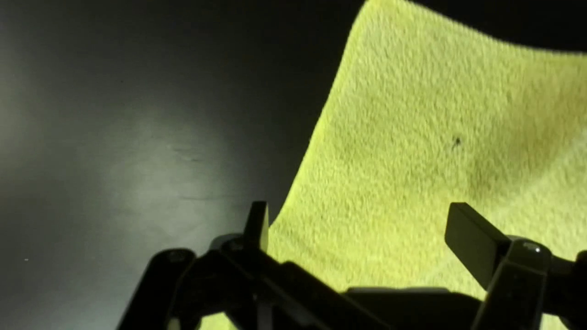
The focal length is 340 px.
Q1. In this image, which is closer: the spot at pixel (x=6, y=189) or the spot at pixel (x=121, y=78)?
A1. spot at pixel (x=121, y=78)

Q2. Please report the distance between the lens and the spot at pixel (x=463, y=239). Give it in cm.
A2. 14.5

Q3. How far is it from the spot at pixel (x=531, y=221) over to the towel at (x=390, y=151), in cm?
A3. 9.2

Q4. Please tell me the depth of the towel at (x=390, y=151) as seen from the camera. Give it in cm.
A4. 20.5

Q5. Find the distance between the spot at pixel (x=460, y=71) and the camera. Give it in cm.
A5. 18.7

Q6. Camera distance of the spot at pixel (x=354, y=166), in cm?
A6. 21.2

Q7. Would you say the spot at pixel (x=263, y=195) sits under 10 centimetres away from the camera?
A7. no

